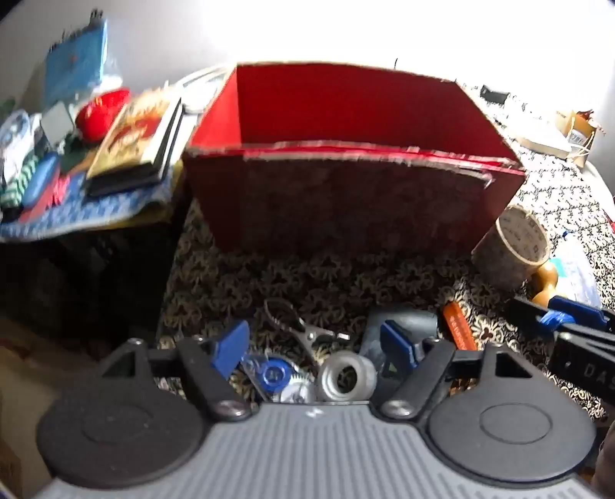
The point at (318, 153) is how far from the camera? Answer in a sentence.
Relative to the camera, the point at (318, 153) sits at a depth of 18.3 centimeters.
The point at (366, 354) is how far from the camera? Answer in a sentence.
Relative to the camera, the point at (366, 354) sits at a depth of 21.6 centimeters.
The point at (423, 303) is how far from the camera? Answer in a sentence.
Relative to the camera, the point at (423, 303) sits at a depth of 26.5 centimeters.
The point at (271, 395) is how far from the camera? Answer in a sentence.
Relative to the camera, the point at (271, 395) sits at a depth of 20.5 centimeters.
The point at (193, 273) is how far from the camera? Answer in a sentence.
Relative to the camera, the point at (193, 273) sits at a depth of 27.7 centimeters.
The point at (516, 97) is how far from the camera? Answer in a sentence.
Relative to the camera, the point at (516, 97) sits at a depth of 53.1 centimeters.
